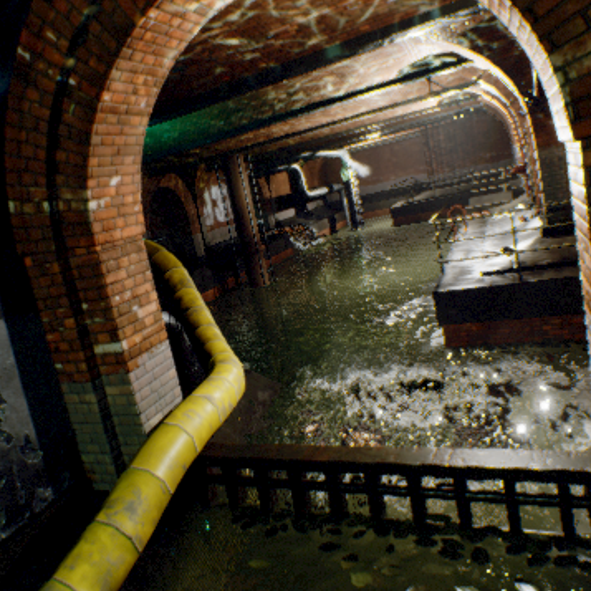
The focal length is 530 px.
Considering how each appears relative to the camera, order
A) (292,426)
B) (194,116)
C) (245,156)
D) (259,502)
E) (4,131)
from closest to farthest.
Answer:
(4,131) < (259,502) < (292,426) < (194,116) < (245,156)

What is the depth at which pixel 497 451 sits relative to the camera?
3860mm

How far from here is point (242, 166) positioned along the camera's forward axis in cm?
2204

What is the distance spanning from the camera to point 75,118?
12.2ft

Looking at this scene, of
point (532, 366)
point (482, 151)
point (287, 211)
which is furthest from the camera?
point (287, 211)

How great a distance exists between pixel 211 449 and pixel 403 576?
1.74 metres

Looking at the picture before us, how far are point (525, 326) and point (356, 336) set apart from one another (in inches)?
675

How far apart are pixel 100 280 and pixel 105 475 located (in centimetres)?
172

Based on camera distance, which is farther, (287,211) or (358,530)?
(287,211)

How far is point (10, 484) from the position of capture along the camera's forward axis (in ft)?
12.4

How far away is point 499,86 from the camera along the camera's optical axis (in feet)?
52.4

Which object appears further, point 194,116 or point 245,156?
point 245,156

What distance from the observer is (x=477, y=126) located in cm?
3516

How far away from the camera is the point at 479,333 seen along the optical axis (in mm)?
11007

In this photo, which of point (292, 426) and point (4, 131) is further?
point (292, 426)

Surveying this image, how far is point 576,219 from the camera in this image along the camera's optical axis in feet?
11.2

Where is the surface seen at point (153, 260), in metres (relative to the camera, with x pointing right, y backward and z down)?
(-2.25, -8.01, -0.54)

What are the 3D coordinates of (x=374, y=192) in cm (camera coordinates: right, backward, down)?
(648, -4788, -889)

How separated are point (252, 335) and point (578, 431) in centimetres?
1880

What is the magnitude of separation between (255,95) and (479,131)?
26855 mm

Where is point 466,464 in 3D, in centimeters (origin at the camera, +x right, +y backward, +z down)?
(110, -375, 113)

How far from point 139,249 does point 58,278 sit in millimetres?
796

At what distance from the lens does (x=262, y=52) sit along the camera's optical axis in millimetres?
7721
